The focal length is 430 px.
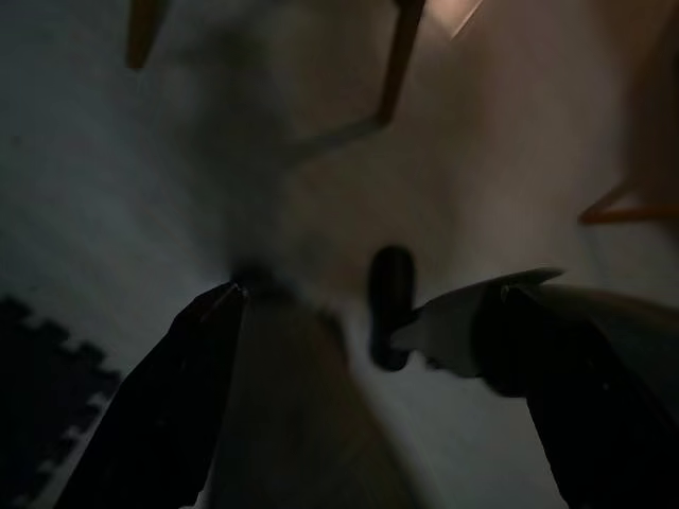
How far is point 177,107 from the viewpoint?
562 mm

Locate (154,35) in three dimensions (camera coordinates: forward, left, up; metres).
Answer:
(0.551, 0.242, 0.279)

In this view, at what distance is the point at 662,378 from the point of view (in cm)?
9.1

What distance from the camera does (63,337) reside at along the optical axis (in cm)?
52.0

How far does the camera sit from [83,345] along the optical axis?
523mm

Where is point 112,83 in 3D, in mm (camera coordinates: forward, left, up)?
(550, 295, 218)

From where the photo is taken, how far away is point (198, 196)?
566mm

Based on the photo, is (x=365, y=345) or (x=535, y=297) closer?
(x=535, y=297)

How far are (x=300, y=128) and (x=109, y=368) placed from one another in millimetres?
391

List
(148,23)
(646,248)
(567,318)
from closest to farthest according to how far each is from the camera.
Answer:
(567,318)
(148,23)
(646,248)

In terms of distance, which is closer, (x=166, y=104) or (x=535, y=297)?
(x=535, y=297)

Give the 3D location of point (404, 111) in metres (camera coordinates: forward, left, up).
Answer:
(0.618, -0.087, 0.202)

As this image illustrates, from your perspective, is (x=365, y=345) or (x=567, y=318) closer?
(x=567, y=318)

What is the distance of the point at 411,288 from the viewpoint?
1.973 ft

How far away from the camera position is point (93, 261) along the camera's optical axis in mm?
540

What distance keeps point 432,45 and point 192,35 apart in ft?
1.095

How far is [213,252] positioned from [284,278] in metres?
0.098

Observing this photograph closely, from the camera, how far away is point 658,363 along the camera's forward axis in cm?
9.3

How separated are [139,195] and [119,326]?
167 millimetres

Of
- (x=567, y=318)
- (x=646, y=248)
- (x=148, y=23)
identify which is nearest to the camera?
(x=567, y=318)

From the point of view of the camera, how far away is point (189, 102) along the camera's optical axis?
1.848ft

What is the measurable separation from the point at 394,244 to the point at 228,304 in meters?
0.527

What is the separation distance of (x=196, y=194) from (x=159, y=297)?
0.460 feet
